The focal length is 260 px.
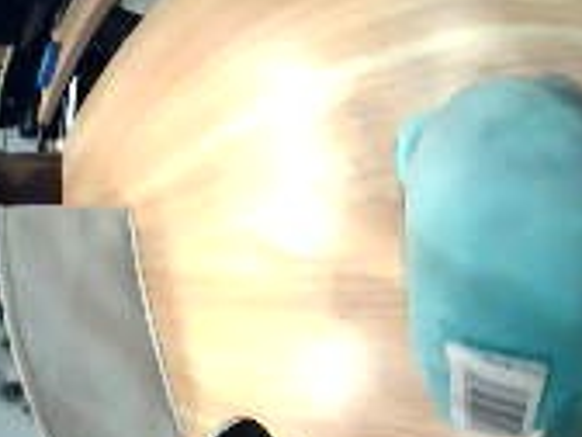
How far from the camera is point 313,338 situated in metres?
0.162

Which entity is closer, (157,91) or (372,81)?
(372,81)

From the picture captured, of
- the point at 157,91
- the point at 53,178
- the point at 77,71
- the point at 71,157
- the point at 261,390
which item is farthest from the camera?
the point at 77,71

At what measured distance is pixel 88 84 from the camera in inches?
65.42

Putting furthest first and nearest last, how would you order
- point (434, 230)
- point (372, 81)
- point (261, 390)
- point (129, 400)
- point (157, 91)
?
1. point (157, 91)
2. point (129, 400)
3. point (261, 390)
4. point (372, 81)
5. point (434, 230)

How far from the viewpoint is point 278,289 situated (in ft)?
0.582

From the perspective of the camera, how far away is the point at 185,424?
0.236 m

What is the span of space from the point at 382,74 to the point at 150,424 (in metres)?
0.385

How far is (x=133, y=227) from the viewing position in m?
0.282

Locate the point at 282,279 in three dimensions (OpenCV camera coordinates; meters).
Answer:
(-0.005, 0.041, 0.176)

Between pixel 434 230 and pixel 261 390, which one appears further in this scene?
pixel 261 390

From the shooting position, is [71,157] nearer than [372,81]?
No

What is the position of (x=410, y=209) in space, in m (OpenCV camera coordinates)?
(0.038, -0.004, 0.081)

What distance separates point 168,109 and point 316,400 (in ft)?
0.992

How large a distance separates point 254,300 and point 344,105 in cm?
14.6

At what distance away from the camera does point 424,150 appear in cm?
7.4

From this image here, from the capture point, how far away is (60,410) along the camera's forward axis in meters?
0.139

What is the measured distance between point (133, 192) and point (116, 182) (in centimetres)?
6.0

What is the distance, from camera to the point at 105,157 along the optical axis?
34.0 centimetres

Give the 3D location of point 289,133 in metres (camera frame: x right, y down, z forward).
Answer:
(0.000, -0.058, 0.179)

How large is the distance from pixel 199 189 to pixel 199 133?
5.1 centimetres

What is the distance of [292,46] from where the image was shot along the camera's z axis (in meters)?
0.180

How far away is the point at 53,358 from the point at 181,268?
15.8 cm
